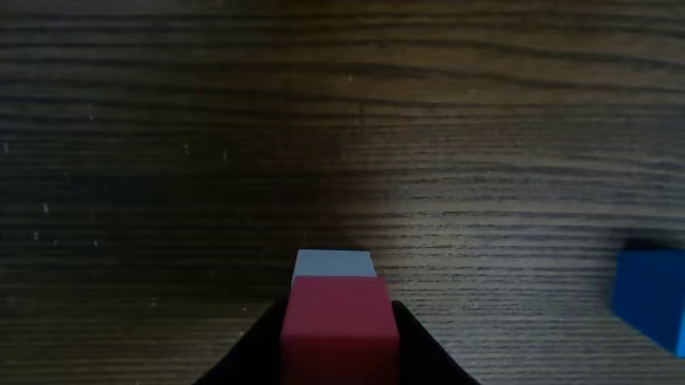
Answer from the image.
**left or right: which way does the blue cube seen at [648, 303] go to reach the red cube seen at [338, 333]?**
Left

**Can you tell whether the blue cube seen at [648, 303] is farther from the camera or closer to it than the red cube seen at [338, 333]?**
Farther

